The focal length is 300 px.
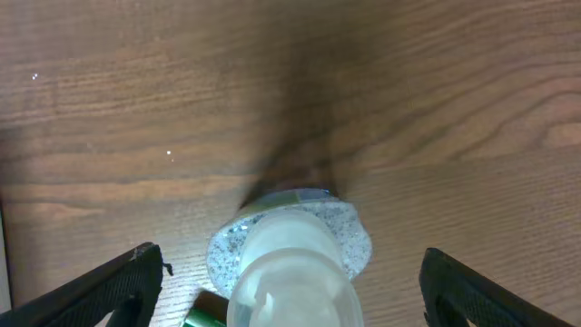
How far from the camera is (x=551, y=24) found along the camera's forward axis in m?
0.244

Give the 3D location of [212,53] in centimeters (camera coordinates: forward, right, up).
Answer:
(23.9, -6.1, 8.9)

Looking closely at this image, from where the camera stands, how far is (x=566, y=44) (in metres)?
0.244

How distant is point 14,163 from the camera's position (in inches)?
9.24

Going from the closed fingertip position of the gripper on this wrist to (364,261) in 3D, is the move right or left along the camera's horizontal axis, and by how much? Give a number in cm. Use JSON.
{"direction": "right", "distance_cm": 3.9}

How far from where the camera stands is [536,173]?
242mm

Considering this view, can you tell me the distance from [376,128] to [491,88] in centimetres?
10.3

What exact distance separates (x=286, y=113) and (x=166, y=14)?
0.417 feet

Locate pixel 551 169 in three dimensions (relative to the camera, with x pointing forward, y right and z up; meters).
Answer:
(0.242, 0.219, -0.006)

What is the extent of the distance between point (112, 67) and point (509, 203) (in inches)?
13.56

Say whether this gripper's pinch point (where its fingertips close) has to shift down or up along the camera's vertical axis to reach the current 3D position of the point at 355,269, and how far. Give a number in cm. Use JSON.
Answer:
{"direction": "down", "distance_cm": 1.9}

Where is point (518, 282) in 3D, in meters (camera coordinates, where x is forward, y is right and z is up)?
(0.240, 0.190, -0.099)

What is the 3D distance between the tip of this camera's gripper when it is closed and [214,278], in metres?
0.063

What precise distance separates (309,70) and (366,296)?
0.190 m

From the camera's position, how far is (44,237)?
0.234m

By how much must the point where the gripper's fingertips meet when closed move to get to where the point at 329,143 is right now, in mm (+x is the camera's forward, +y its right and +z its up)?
(145, 34, 50)

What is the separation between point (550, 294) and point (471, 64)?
0.657ft

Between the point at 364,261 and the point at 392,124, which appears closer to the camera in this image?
the point at 364,261

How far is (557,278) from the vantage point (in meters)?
0.241

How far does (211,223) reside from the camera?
0.777 feet

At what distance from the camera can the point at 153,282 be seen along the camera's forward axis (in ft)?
0.301

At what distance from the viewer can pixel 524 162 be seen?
0.242 meters

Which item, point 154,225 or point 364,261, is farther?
point 154,225

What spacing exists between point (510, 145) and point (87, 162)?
0.347 m

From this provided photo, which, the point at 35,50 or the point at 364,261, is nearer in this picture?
the point at 364,261
